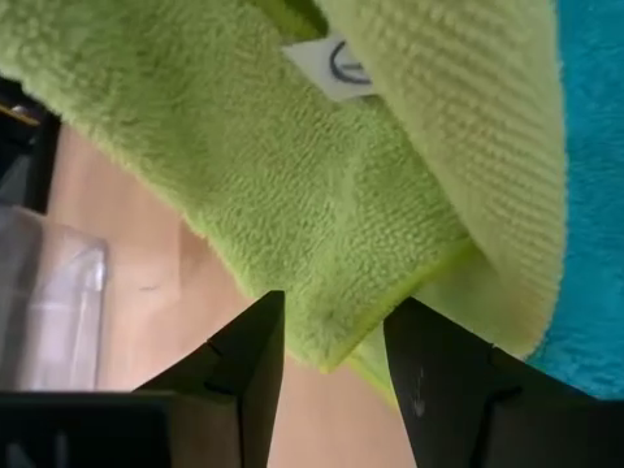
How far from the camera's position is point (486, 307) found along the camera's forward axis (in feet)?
0.329

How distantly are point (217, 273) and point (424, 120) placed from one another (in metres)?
0.179

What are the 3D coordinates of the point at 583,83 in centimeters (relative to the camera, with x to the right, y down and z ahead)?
(7.8, -4.3, 12.3)

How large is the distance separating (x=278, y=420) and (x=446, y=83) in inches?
6.06

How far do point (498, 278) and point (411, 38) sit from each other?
5.4 centimetres

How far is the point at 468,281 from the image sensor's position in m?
0.100

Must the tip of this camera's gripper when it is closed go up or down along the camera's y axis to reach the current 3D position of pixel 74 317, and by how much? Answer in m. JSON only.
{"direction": "down", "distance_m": 0.047}

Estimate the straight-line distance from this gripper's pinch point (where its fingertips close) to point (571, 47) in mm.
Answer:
105

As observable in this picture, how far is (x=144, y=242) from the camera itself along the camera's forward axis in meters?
0.290

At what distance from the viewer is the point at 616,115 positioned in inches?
4.59

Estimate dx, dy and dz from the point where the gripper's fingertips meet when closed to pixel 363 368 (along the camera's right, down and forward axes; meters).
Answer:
(0.012, 0.029, 0.044)

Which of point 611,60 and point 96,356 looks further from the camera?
point 96,356

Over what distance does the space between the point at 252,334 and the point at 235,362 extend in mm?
10

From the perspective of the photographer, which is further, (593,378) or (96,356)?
(96,356)

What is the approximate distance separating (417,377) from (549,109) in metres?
0.053

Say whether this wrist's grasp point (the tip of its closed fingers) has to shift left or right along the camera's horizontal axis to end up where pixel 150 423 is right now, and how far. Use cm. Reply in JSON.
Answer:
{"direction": "left", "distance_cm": 2.0}

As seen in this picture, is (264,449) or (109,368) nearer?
(264,449)

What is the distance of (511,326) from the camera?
0.099 m

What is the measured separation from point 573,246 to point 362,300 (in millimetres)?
59

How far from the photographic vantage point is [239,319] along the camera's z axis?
8.5 cm

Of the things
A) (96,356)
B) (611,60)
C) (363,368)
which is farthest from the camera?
(96,356)

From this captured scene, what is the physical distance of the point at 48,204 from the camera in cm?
45.2

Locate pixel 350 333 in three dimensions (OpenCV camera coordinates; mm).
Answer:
(10, 26, 111)

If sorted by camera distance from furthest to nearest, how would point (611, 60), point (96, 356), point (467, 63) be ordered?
point (96, 356) → point (611, 60) → point (467, 63)

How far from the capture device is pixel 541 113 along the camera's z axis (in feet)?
0.215

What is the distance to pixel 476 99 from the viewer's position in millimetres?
64

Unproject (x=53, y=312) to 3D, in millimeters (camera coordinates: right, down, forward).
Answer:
(-226, 69, 358)
